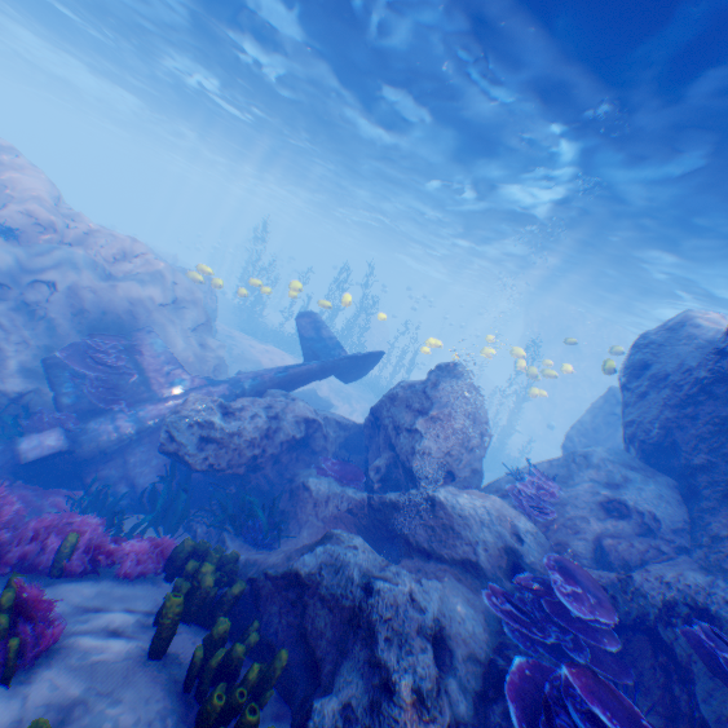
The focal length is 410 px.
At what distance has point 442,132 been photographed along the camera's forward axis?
15553 millimetres

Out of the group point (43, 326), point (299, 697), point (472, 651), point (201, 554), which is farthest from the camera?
point (43, 326)

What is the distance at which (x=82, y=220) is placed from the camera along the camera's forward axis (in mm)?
14120

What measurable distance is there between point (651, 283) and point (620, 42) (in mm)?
17599

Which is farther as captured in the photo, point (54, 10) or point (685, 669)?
point (54, 10)

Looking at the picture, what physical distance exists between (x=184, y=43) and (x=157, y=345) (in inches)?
600

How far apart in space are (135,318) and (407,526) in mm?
9751

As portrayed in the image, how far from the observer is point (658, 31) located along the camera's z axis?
770 centimetres

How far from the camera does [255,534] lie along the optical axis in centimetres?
779

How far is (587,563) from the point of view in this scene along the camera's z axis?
6.93m

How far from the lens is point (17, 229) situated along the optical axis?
1252 cm

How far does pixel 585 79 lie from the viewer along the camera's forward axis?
9748mm

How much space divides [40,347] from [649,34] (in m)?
15.3

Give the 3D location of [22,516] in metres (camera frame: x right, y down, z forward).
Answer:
(-5.53, 2.46, 6.95)

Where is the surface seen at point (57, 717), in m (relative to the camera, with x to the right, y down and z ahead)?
(-2.45, 2.82, 3.49)

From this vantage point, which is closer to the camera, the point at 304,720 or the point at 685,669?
the point at 304,720

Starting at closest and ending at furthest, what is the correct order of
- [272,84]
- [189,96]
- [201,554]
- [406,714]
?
[406,714]
[201,554]
[272,84]
[189,96]

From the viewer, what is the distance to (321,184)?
32.9 metres

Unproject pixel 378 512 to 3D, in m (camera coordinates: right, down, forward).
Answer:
(0.28, 2.83, 8.03)

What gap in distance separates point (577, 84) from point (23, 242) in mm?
16274

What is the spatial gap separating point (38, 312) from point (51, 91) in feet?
168

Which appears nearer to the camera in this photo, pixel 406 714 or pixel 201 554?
pixel 406 714

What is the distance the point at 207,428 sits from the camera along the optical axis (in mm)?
8419
